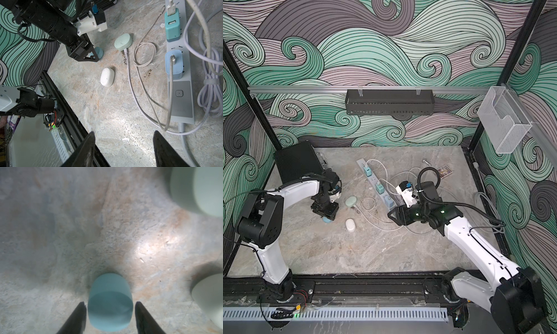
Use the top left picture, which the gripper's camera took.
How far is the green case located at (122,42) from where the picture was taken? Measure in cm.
approximately 29.4 cm
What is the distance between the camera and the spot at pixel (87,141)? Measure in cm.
approximately 8.3 cm
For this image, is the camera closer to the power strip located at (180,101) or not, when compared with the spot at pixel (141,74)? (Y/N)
Y
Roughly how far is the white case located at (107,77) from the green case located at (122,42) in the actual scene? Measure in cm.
approximately 11.5 cm
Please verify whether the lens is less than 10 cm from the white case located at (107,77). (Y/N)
N
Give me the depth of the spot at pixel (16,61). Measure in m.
approximately 0.567 m
